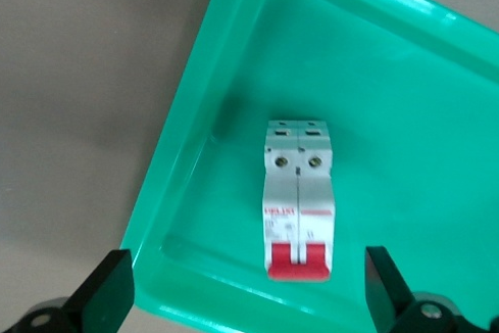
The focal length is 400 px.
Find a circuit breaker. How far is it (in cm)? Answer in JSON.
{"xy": [298, 199], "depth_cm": 19.1}
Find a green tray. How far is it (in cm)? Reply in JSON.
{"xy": [456, 120], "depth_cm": 23.8}
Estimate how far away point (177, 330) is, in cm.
32.3
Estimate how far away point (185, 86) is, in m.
0.210
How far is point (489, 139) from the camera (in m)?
0.242
